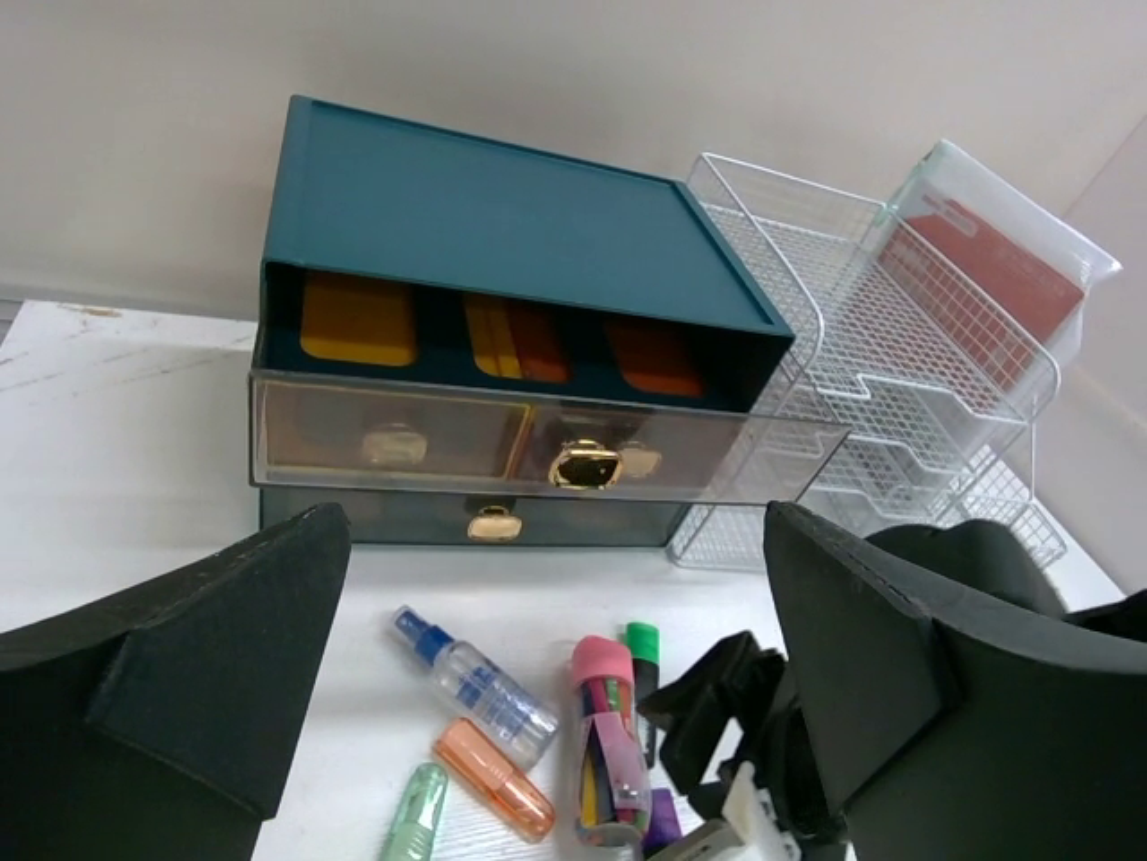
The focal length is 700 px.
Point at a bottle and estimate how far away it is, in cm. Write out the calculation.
Location: (484, 695)
Edges: (396, 612), (545, 747)
Size in pixels = √((545 − 396)² + (747 − 612)²) = 201 px
True size ≈ 12.9 cm
Distance from the camera = focal length × true size / size in pixels = 700 × 12.9 / 201 = 44.9 cm
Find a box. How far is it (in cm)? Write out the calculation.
Location: (504, 323)
Edges: (502, 541), (544, 152)
Size in pixels = √((544 − 502)² + (541 − 152)²) = 391 px
True size ≈ 30.9 cm
Distance from the camera = focal length × true size / size in pixels = 700 × 30.9 / 391 = 55.3 cm
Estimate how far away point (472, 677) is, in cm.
44.2
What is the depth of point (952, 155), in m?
0.639
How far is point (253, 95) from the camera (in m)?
0.567
